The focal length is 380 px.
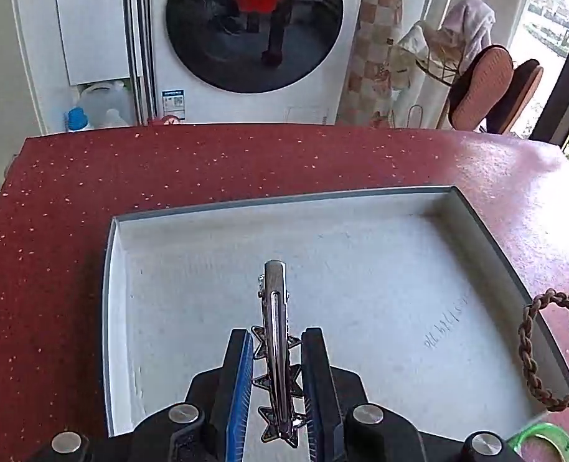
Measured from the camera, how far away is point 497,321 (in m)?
0.267

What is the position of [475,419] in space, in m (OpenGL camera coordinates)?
(0.129, -0.126, -0.214)

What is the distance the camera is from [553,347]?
8.72 inches

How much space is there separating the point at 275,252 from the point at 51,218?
0.201 metres

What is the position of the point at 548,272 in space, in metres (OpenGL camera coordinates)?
(0.265, -0.039, -0.318)

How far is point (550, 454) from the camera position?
0.195 meters

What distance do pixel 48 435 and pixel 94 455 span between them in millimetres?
177

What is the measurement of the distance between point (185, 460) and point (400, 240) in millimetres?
281

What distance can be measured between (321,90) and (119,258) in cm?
106.2

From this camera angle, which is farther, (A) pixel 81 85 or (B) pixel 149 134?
(A) pixel 81 85

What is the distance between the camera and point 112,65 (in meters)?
0.965

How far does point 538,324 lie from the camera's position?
0.780 ft

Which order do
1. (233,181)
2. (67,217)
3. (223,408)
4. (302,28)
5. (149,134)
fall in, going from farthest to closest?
(302,28), (149,134), (233,181), (67,217), (223,408)

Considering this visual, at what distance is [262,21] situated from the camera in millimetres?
953

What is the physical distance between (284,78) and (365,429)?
45.49 inches

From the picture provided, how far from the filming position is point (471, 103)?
30.77 inches

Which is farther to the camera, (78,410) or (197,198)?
(197,198)

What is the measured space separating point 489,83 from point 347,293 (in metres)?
0.731

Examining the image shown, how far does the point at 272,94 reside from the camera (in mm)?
1144

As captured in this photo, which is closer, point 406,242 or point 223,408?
point 223,408

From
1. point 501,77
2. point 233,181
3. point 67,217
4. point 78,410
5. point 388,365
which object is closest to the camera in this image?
point 78,410

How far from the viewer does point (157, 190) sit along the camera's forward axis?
0.332 m

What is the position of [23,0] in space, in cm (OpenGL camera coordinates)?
(-53.4, 48.3, -54.9)
